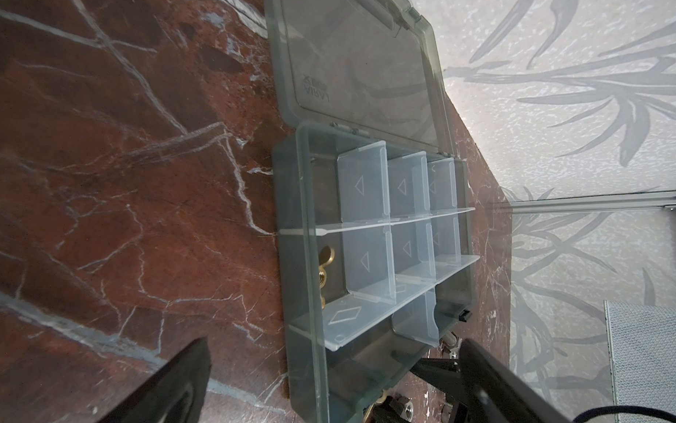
**Question:** For this image, determine the depth of the point at (564,338). Round it. Write numbers in words.
**Answer:** Sixty-eight centimetres.

**Question:** How far away does the point at (496,28) sit from the point where this was shot? Round it. Write numbers in words.
**Answer:** Thirty-eight centimetres.

**Question:** what is distance between the point at (578,150) and the point at (392,408)
Round it. Write numbers in words.
**Answer:** Sixty-seven centimetres.

**Question:** How far do you reckon the point at (496,28) is from the point at (564,338)? Round it. Write numbers in words.
**Answer:** Seventy-seven centimetres.

**Question:** the camera and the point at (392,408) less than 40 centimetres apart? True or false?
**Answer:** True.

**Question:** depth from camera for the point at (71,232)
Round it. Write numbers in words.
**Answer:** Eleven centimetres.

